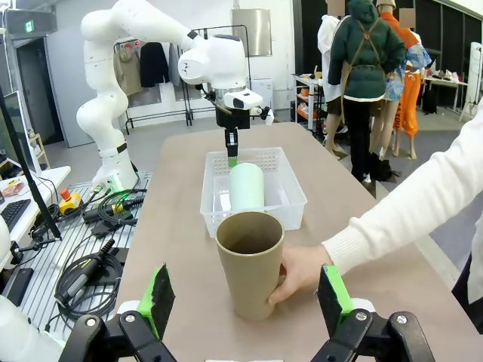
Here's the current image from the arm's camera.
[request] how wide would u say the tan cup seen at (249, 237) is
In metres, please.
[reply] Best guess: 0.071 metres.
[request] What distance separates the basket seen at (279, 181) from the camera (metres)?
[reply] About 0.738 metres from the camera.
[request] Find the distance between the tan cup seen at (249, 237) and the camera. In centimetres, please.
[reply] 38.7 centimetres, roughly.
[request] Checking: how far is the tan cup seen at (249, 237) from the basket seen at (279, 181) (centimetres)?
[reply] About 37.3 centimetres, straight-line.
